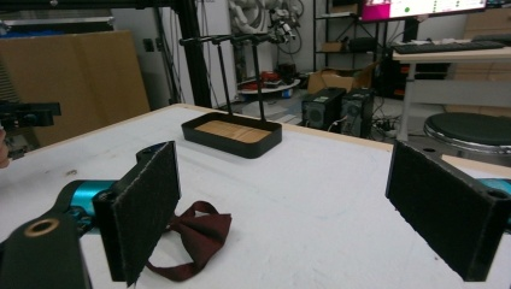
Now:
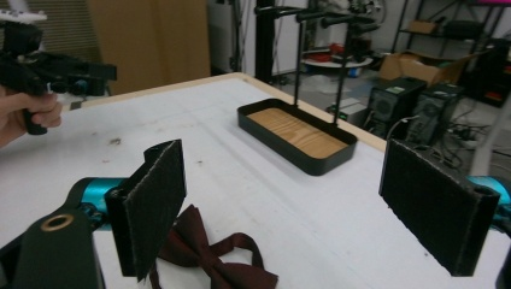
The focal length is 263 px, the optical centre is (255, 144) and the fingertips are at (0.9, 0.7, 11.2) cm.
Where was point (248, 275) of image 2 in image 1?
[208, 220]
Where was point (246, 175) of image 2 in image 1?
[198, 169]
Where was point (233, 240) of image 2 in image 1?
[194, 207]
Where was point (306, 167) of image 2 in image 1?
[245, 153]
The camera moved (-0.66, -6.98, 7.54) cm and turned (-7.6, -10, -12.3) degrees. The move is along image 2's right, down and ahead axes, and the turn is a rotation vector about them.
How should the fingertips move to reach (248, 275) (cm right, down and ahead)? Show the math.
Match in image 1: (208, 220)
Lens distortion: small
Without the rotation = (208, 220) rotated by (7.6, 10, 12.3) degrees = (244, 176)
Parallax in y = 176 − 275 = -99 px
Pixels from centre = 176 − 144 = 32 px
Depth = (focal length × move down − pixels from centre × move ahead) ÷ parallax = (263 × (-6.98) − 32 × 7.54) ÷ (-99) = (-1835.74 − 241.28) ÷ (-99) = -2077.02 ÷ (-99) = 21.0 cm
Right of the camera ≈ -0.5 cm
Down from the camera ≈ 10.6 cm
Offset = (right, down, depth) − fingertips = (-0.5, 10.6, 21.0) − (0.9, 0.7, 11.2) = (-1.4, 9.9, 9.8) cm
Would closing now pinch that exact spot? no
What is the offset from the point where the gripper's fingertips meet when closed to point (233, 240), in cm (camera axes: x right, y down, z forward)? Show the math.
Match in image 1: (194, 207)
Lens distortion: small
Without the rotation = (194, 207) rotated by (7.6, 10, 12.3) degrees = (234, 161)
Parallax in y = 161 − 240 = -79 px
Pixels from centre = 161 − 144 = 17 px
Depth = (focal length × move down − pixels from centre × move ahead) ÷ parallax = (263 × (-6.98) − 17 × 7.54) ÷ (-79) = (-1835.74 − 128.18) ÷ (-79) = -1963.92 ÷ (-79) = 24.9 cm
Right of the camera = (x − centre x) × depth ÷ focal length = (233 − 255) × 24.9 ÷ 263 = -2.1 cm
Down from the camera = (y − centre y) × depth ÷ focal length = (240 − 144) × 24.9 ÷ 263 = 9.1 cm
Offset = (right, down, depth) − fingertips = (-2.1, 9.1, 24.9) − (0.9, 0.7, 11.2) = (-3.0, 8.4, 13.7) cm
Would closing now pinch that exact spot? no
